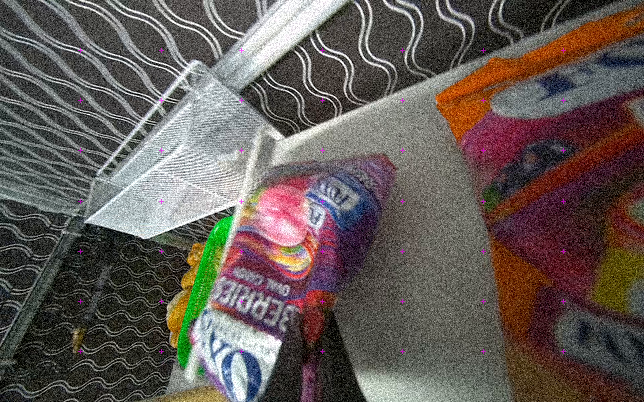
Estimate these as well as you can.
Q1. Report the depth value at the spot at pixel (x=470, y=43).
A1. In camera coordinates, the spot at pixel (x=470, y=43) has a depth of 25.0 cm.

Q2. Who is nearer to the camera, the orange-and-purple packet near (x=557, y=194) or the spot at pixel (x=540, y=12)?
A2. Out of the orange-and-purple packet near (x=557, y=194) and the spot at pixel (x=540, y=12), closest to the camera is the orange-and-purple packet near (x=557, y=194).

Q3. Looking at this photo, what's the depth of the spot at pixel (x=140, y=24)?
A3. The distance from the camera to the spot at pixel (x=140, y=24) comes out to 26.4 cm.

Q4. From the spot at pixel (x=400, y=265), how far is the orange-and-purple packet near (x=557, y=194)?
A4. The direct distance between the spot at pixel (x=400, y=265) and the orange-and-purple packet near (x=557, y=194) works out to 6.7 cm.

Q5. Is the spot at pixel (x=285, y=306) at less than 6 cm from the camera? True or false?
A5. False.

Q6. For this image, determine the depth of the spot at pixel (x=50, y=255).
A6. The spot at pixel (x=50, y=255) sits 61.5 cm from the camera.

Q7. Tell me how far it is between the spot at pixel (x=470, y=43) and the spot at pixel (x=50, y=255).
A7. The segment joining the spot at pixel (x=470, y=43) and the spot at pixel (x=50, y=255) has a length of 101.2 cm.

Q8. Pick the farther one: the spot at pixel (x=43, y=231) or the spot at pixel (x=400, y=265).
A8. In terms of distance to the camera, between the spot at pixel (x=43, y=231) and the spot at pixel (x=400, y=265) the larger belongs to the spot at pixel (x=43, y=231).

